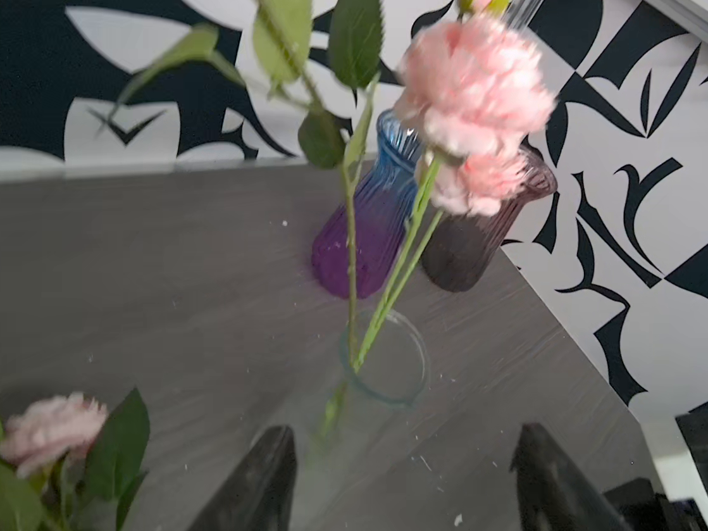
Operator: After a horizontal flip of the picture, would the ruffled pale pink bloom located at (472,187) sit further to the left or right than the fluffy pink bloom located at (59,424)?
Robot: Left.
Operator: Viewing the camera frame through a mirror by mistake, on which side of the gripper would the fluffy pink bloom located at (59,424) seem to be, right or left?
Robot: Right.
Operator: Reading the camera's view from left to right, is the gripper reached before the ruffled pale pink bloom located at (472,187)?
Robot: Yes.
